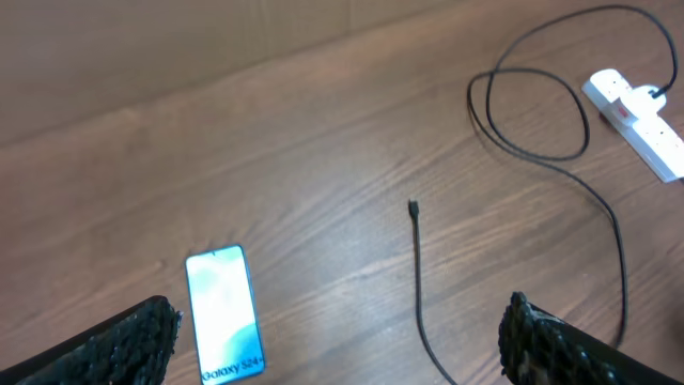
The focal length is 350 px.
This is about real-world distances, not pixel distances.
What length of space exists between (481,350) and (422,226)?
17.5cm

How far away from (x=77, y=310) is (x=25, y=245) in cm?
11.9

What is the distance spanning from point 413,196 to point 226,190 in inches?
10.66

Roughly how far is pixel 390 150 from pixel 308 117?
5.50 inches

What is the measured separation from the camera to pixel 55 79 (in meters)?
0.454

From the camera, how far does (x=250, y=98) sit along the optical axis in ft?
1.822

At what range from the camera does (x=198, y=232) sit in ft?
1.549

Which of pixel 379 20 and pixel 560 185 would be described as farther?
pixel 379 20

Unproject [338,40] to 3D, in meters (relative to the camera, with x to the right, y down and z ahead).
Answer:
(-0.008, -0.269, 0.609)

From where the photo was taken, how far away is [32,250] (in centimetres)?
45.0

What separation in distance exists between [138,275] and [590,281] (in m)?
0.615

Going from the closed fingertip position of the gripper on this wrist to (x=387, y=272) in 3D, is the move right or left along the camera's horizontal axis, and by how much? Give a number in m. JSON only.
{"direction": "right", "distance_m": 0.061}

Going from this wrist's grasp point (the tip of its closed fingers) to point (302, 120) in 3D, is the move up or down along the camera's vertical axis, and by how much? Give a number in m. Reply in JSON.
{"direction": "up", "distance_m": 0.148}

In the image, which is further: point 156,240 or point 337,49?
point 337,49

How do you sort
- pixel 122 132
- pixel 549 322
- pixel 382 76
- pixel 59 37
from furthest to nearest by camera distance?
1. pixel 382 76
2. pixel 122 132
3. pixel 59 37
4. pixel 549 322

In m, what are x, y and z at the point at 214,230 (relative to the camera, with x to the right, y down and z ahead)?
(-0.176, 0.051, 0.474)

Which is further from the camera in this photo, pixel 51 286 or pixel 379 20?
pixel 379 20

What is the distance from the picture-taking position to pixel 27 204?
0.471 meters

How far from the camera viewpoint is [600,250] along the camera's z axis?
501 millimetres

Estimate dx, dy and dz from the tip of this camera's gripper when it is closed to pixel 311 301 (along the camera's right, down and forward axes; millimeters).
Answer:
(-40, 106, 354)

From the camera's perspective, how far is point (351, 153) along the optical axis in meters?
0.531

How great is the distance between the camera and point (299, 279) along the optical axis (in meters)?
0.458

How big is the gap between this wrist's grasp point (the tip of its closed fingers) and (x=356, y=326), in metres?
0.373

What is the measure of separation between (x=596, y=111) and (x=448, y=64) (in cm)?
26.6

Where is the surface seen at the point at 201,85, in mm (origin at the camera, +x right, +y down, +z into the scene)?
(-228, -175, 558)

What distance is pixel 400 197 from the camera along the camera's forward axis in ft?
1.672

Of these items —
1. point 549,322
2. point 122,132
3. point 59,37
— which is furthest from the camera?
point 122,132
